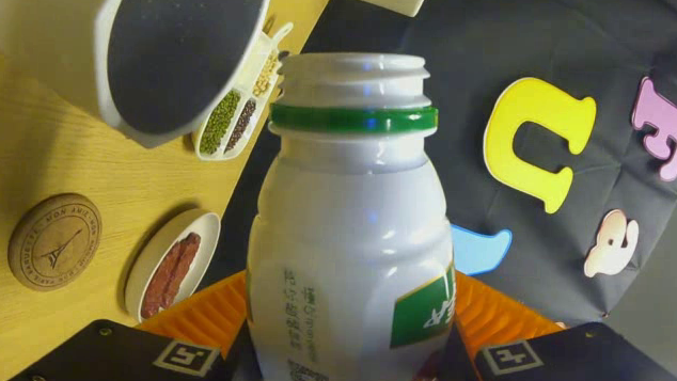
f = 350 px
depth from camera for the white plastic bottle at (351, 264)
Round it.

3 in

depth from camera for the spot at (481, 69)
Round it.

28 in

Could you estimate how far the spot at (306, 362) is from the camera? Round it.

3 in

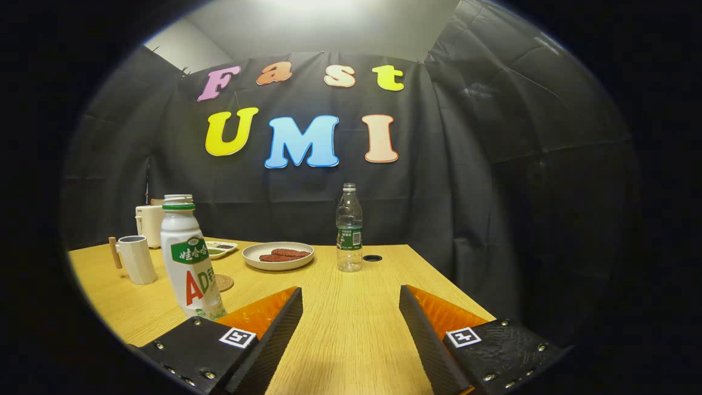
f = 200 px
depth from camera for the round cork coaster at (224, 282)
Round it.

12 in

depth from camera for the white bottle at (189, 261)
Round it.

5 in

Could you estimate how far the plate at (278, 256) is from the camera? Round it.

20 in

